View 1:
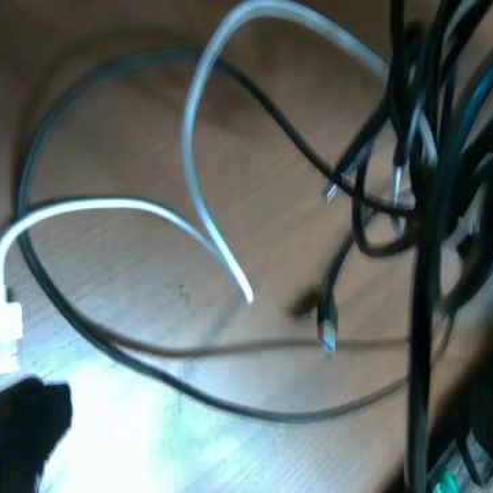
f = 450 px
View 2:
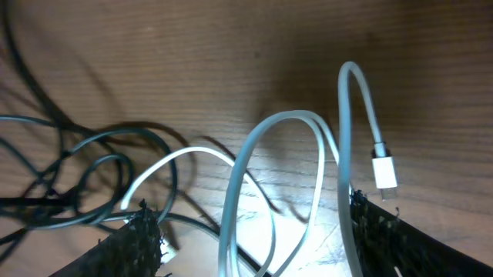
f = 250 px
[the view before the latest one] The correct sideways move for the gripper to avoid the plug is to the right.
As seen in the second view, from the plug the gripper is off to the left.
